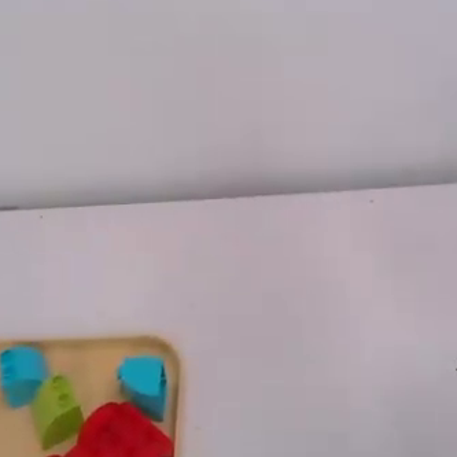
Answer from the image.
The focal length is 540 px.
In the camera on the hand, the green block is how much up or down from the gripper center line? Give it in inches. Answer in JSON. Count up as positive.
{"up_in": -9.8}
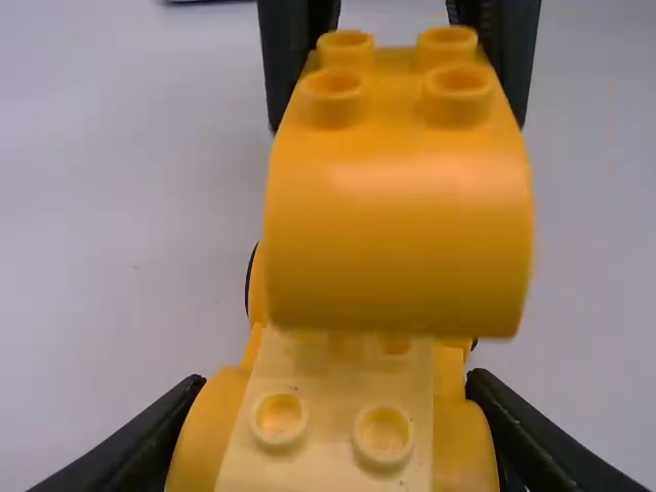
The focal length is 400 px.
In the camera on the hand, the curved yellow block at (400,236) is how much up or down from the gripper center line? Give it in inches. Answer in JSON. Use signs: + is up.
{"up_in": 2.0}
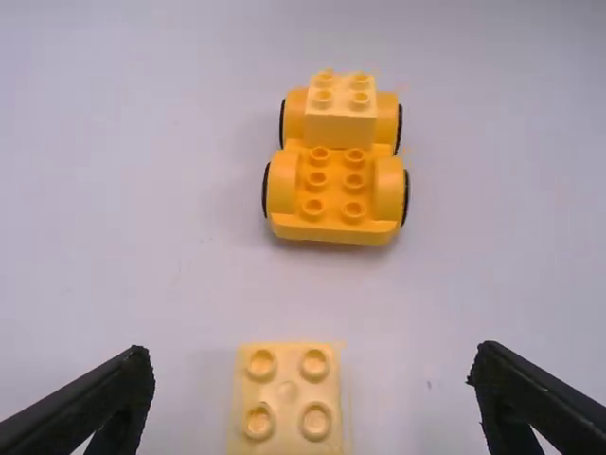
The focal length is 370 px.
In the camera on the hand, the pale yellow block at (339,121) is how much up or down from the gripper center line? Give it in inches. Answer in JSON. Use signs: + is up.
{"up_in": 1.7}
